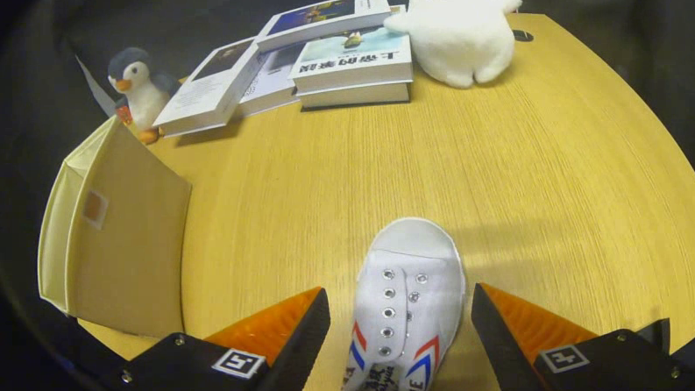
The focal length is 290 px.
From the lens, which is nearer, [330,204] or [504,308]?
[504,308]

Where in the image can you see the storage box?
[114, 237]

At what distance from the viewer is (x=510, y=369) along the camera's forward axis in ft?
0.251

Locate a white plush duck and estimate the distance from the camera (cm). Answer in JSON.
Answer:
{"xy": [464, 27], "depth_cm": 28.0}

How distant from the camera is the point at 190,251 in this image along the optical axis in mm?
353

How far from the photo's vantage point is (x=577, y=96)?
285 mm

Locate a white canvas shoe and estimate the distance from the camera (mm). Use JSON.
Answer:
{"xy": [403, 324], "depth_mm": 182}

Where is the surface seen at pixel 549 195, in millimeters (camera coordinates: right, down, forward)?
(202, 3, 240)

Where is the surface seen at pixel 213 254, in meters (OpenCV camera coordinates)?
(-0.175, 0.087, 0.336)

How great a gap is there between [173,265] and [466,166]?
15.54 inches

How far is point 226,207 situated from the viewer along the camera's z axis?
14.50 inches

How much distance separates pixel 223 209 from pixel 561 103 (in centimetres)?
48.8

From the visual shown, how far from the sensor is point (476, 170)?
0.284 m

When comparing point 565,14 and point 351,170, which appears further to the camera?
point 565,14

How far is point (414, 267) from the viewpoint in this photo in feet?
0.661

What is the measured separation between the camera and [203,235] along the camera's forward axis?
0.358 metres

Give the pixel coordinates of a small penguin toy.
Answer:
(136, 88)

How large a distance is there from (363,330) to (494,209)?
0.586ft

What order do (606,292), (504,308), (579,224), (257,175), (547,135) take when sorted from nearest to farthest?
(504,308), (606,292), (579,224), (547,135), (257,175)

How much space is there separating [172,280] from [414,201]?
328mm

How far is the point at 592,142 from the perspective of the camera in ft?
0.810

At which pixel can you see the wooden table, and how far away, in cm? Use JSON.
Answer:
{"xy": [549, 171], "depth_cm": 25.3}
